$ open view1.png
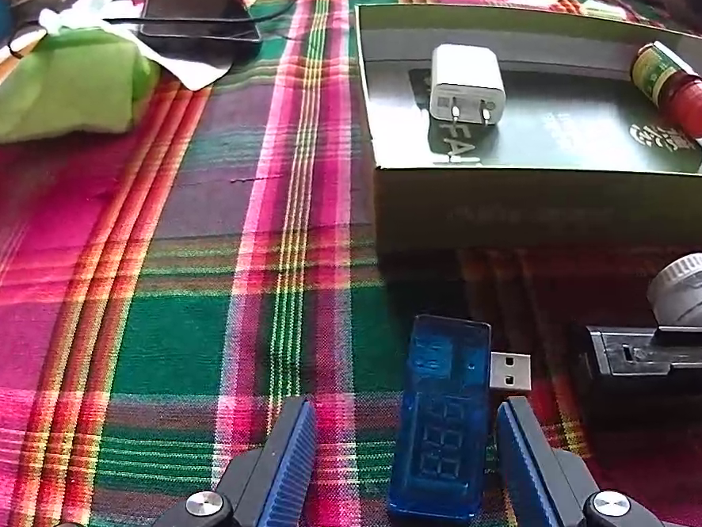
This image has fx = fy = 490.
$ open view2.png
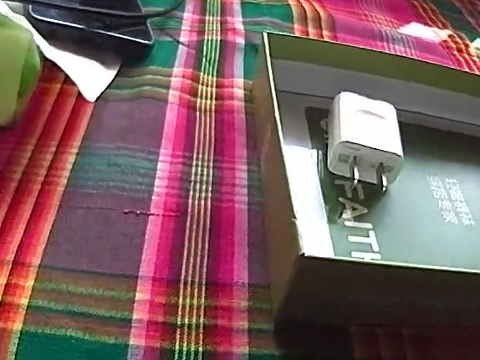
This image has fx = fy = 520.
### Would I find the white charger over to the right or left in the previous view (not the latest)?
Right.

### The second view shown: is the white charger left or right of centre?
Right.

